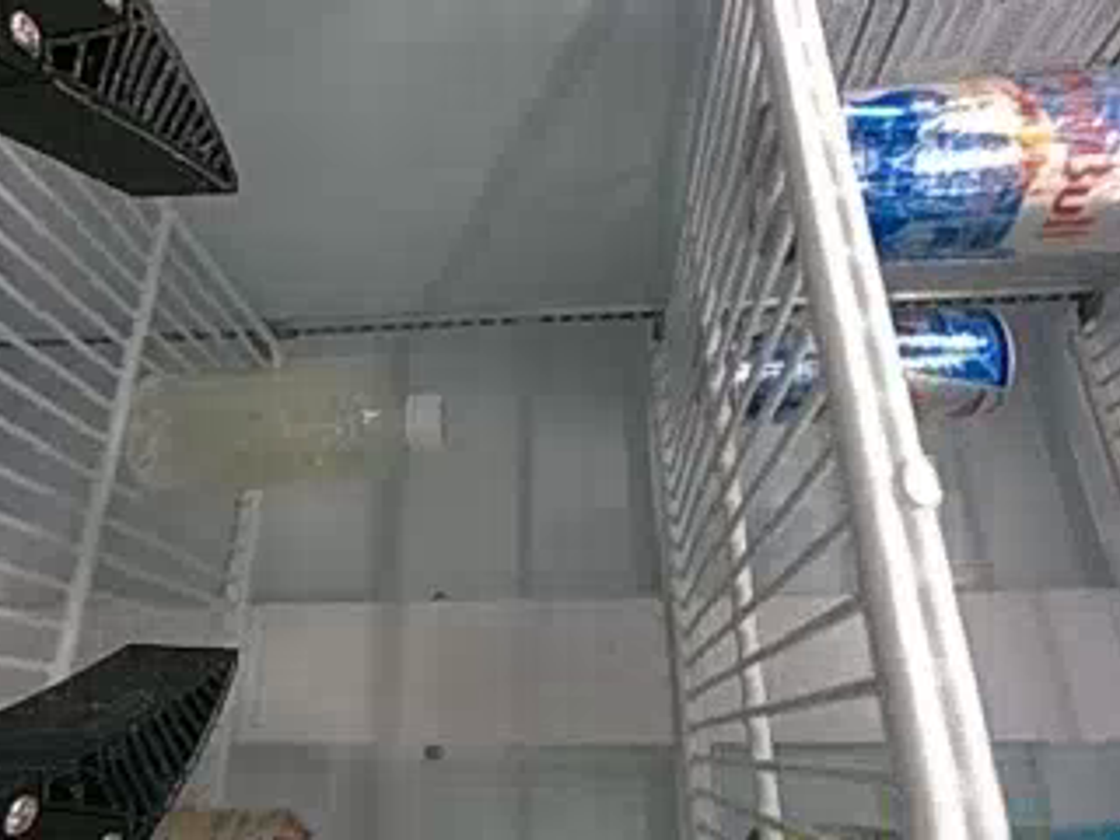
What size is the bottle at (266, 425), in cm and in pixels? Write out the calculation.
True size ≈ 15.3 cm
Endpoints: (128, 440), (442, 407)
Apparent size = sqrt((442 - 128)^2 + (440 - 407)^2) = 316 px
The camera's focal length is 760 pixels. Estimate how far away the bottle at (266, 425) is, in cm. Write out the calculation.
Depth = focal length * true size / apparent size = 760 * 15.3 / 316 = 36.8 cm
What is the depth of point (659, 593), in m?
0.49
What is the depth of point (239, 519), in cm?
50.8
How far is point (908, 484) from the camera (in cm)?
14.1
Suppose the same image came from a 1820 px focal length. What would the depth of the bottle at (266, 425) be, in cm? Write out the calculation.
Depth = focal length * true size / apparent size = 1820 * 15.3 / 316 = 88.1 cm
